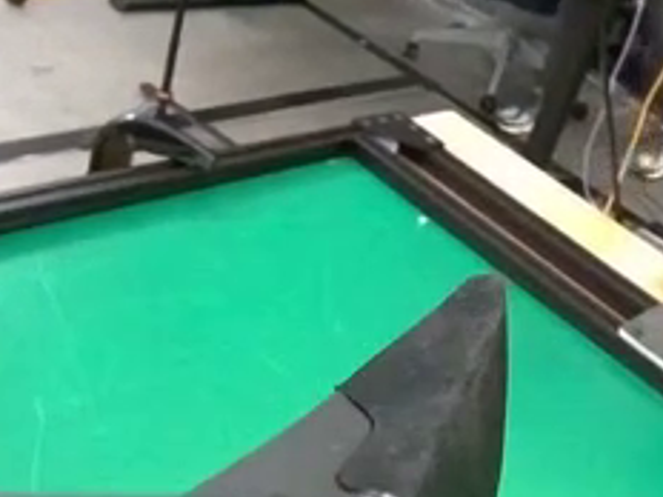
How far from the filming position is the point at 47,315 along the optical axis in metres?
0.559

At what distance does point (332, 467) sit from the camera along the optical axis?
66 mm

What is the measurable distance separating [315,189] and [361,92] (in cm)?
238.5

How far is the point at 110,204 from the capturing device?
2.150ft

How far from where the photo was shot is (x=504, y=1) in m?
3.420

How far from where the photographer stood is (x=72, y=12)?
3.018 meters

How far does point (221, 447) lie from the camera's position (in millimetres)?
507

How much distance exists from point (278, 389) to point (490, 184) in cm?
33.2

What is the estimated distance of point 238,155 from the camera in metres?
0.726

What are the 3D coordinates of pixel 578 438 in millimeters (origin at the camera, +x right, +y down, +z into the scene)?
(155, 119, 573)

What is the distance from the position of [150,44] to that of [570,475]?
8.644ft

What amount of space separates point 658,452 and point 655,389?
64 millimetres

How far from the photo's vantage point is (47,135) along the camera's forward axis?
7.833 feet

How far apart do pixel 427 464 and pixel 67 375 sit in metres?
0.483

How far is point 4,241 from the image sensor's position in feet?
1.977

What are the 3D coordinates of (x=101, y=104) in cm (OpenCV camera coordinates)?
(-59.7, -39.1, 258.8)

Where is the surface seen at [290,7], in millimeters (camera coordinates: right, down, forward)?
(-149, -926, 3563)

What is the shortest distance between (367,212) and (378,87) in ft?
8.165

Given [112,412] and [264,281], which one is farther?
[264,281]
